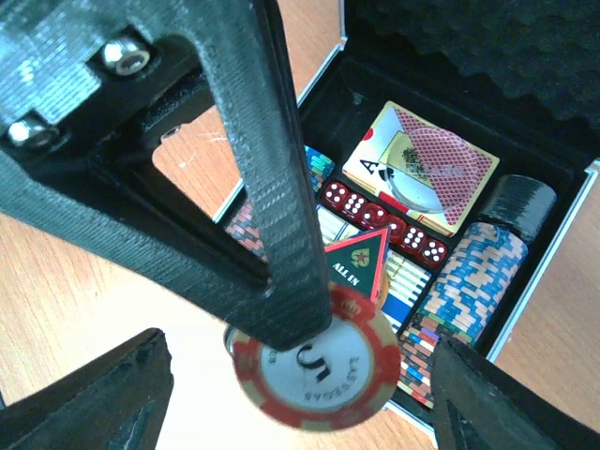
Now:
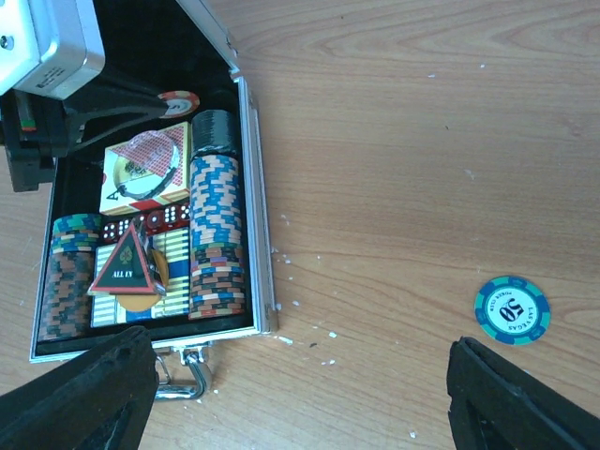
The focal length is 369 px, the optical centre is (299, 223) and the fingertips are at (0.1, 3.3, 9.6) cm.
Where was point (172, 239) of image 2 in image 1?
[407, 273]
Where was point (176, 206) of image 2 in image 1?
[425, 236]
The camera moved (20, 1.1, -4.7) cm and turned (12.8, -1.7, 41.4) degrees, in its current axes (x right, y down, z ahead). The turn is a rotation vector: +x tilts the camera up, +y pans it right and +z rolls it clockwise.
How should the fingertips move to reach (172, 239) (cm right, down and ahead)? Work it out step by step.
Match in image 1: (407, 273)
Lens distortion: small
Without the rotation = (407, 273) rotated by (-12.8, 1.7, -41.4) degrees = (457, 261)
Shift in x = 457 - 172 = 285 px
Pixels from centre = 457 - 299 = 158 px
Depth = (focal length * move right - pixels from centre * move ahead) / shift = (369 * 20 - 158 * (-4.7)) / 285 = (7380 - (-742.6)) / 285 = 8122.6 / 285 = 28.5 cm
Right of the camera = (x - centre x) * depth / focal length = (172 - 299) * 28.5 / 369 = -9.8 cm
Down from the camera = (y - centre y) * depth / focal length = (239 - 223) * 28.5 / 369 = 1.2 cm
Offset = (right, down, depth) - fingertips = (-9.8, 1.2, 28.5) - (0.1, 3.3, 9.6) = (-9.9, -2.1, 18.9) cm
Is that point where the fingertips would close? no
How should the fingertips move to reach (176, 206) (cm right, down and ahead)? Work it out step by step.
Match in image 1: (425, 236)
Lens distortion: small
Without the rotation = (425, 236) rotated by (-12.8, 1.7, -41.4) degrees = (442, 220)
Shift in x = 442 - 176 = 266 px
Pixels from centre = 442 - 299 = 143 px
Depth = (focal length * move right - pixels from centre * move ahead) / shift = (369 * 20 - 143 * (-4.7)) / 266 = (7380 - (-672.1)) / 266 = 8052.1 / 266 = 30.3 cm
Right of the camera = (x - centre x) * depth / focal length = (176 - 299) * 30.3 / 369 = -10.1 cm
Down from the camera = (y - centre y) * depth / focal length = (206 - 223) * 30.3 / 369 = -1.4 cm
Offset = (right, down, depth) - fingertips = (-10.1, -1.4, 30.3) - (0.1, 3.3, 9.6) = (-10.2, -4.7, 20.7) cm
Is that point where the fingertips would close? no
